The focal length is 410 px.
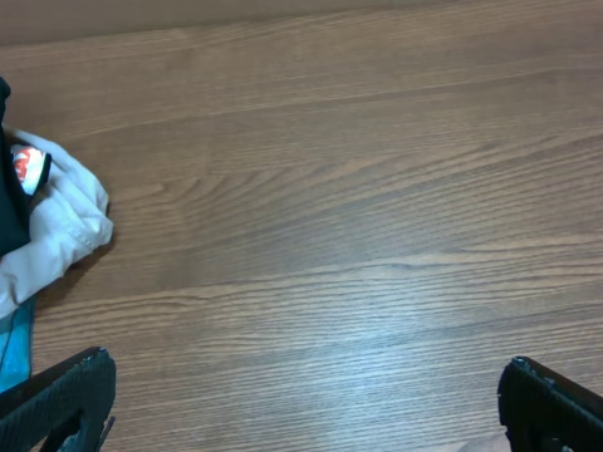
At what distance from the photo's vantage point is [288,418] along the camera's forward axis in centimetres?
32.9

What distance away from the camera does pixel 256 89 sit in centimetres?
49.9

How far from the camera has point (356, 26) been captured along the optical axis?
0.550 metres

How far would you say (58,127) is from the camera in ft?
1.571

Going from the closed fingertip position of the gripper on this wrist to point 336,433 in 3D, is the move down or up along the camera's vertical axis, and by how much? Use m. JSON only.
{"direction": "down", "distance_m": 0.132}

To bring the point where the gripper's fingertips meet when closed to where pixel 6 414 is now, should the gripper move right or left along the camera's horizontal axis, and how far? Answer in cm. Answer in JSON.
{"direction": "left", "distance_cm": 4.7}

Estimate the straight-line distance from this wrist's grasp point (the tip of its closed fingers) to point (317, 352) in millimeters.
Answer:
269

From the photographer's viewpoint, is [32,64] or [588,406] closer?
[588,406]

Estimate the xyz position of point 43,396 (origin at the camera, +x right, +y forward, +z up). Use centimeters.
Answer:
(-4.5, 7.2, -3.0)

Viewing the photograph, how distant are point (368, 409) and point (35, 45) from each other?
0.606 m

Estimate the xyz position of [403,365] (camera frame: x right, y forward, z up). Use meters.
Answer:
(0.088, 0.345, -0.120)

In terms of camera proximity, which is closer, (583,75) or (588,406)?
(588,406)

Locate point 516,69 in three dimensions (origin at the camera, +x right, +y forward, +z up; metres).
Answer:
(0.272, 0.506, 0.198)

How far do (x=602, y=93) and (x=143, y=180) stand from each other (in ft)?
1.800

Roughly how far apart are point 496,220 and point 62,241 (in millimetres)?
404

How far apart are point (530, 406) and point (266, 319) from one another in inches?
11.78

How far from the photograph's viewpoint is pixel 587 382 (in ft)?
1.100

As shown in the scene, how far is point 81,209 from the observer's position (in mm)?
371

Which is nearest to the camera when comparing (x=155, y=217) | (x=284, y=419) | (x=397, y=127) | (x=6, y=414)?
(x=6, y=414)

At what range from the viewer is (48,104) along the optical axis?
495mm

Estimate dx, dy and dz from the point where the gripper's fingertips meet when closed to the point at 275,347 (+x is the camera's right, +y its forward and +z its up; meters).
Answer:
(-0.023, 0.260, -0.072)

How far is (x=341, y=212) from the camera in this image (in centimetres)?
41.6

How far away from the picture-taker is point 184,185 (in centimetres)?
43.6

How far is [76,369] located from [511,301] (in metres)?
0.375

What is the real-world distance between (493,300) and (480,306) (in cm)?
1.4

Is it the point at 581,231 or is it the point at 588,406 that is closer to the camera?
the point at 588,406

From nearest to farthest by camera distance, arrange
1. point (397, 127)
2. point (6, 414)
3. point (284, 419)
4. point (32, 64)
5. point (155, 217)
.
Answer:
1. point (6, 414)
2. point (284, 419)
3. point (155, 217)
4. point (397, 127)
5. point (32, 64)
